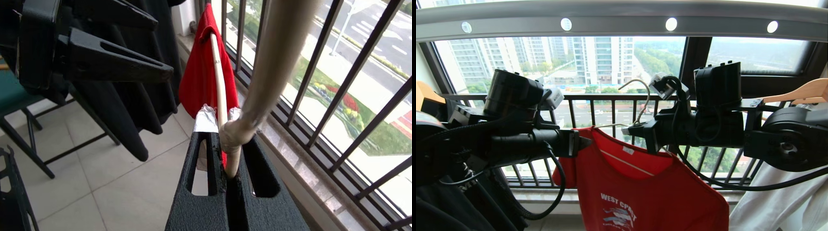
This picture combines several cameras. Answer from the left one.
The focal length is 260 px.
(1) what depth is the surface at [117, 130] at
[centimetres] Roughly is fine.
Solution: Estimated at 76 cm.
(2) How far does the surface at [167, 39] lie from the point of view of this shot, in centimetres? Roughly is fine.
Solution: Approximately 79 cm.
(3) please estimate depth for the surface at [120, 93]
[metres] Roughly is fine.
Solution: About 0.75 m from the camera.
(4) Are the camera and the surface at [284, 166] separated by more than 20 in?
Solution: Yes
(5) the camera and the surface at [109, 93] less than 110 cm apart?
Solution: Yes
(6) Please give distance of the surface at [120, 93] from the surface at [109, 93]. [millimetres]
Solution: Straight line: 67 mm.
